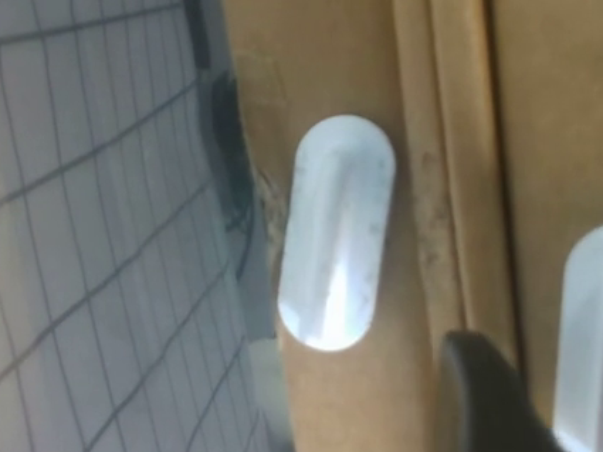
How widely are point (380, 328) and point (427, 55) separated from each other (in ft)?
0.148

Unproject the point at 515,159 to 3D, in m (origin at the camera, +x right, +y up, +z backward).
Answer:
(0.031, 0.010, -0.127)

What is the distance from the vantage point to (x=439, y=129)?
0.127 metres

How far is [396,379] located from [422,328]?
10 millimetres

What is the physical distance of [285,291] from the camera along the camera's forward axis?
0.464ft

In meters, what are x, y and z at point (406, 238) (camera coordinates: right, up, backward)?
(0.016, -0.002, -0.136)

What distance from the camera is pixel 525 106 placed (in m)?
0.124

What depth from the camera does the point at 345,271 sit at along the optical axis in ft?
0.447

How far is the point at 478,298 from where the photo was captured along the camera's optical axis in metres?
0.132

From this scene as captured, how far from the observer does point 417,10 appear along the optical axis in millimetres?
123

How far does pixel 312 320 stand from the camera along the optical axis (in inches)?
5.48

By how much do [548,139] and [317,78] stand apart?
0.035 meters

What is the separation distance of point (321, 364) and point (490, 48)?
0.059 metres

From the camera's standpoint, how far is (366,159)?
0.431 ft

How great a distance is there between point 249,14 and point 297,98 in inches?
0.58

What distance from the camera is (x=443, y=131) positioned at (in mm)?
127

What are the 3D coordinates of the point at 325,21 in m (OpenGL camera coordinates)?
(0.004, 0.031, -0.129)

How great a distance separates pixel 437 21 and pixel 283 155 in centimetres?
3.2
